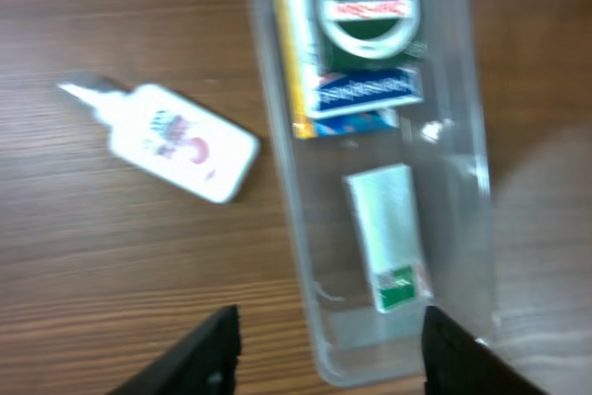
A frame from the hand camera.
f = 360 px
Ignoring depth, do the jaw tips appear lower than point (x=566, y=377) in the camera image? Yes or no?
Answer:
no
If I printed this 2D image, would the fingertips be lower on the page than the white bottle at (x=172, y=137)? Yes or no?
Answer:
yes
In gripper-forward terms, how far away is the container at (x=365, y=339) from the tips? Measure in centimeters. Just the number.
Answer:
17.3
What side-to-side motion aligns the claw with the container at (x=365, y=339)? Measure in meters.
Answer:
right: 0.031
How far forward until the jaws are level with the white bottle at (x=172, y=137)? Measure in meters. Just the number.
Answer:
0.201
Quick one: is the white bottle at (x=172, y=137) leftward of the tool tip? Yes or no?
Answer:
yes
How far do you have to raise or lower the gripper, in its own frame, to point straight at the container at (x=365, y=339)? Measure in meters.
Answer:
down: 0.196
